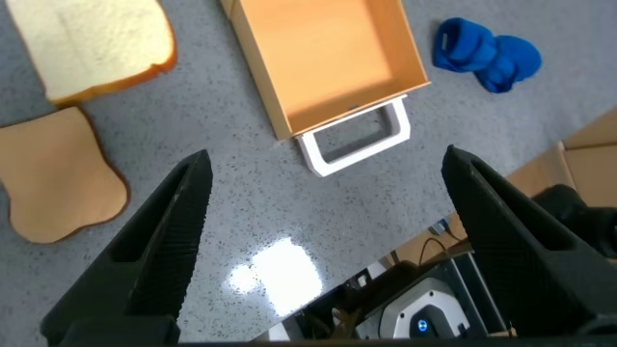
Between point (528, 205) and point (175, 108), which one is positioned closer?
point (528, 205)

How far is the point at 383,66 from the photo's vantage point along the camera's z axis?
0.430 m

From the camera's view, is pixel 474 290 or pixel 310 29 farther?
pixel 474 290

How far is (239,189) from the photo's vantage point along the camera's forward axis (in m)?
0.363

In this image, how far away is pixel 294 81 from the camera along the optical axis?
0.388 m

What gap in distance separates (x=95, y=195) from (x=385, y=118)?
13.99 inches

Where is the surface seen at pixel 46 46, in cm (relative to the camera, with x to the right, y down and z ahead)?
(-24.3, -11.9, 29.3)

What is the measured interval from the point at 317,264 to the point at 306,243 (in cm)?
3.1

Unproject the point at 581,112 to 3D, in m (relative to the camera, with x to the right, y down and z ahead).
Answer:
(0.519, -0.112, 0.572)

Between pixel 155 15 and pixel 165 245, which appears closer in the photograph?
pixel 165 245

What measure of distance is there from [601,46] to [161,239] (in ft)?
2.786

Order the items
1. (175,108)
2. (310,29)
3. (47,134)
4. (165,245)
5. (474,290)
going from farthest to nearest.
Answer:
(474,290) > (310,29) > (175,108) > (47,134) > (165,245)

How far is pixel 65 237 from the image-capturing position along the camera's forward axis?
0.958 ft

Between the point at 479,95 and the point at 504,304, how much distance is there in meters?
0.494

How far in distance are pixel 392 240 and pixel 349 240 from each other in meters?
0.066

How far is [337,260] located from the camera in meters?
0.399

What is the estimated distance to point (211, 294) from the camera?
347 millimetres

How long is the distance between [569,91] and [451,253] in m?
0.373

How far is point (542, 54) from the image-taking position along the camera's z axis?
0.547m

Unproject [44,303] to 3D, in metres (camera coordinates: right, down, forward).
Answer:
(-0.248, 0.126, 0.297)

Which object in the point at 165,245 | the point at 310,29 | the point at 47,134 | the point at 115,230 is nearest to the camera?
the point at 165,245

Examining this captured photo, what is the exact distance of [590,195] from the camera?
1.521 meters

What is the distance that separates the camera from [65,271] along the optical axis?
0.996ft
